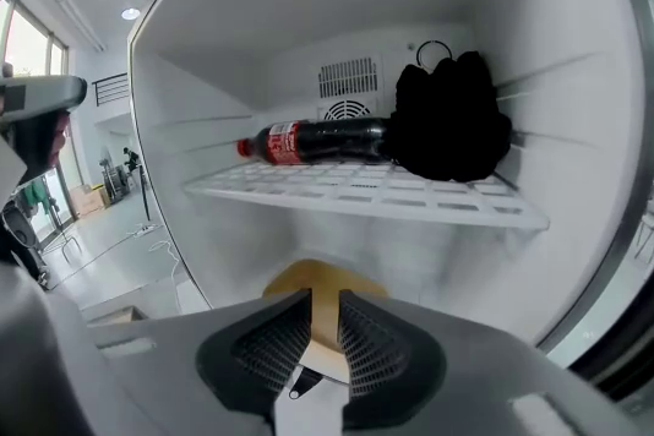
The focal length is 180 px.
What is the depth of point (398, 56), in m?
0.198
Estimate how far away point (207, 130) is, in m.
0.235
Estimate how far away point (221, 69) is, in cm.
22.6
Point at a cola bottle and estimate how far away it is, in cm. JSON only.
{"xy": [347, 139], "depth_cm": 20.6}
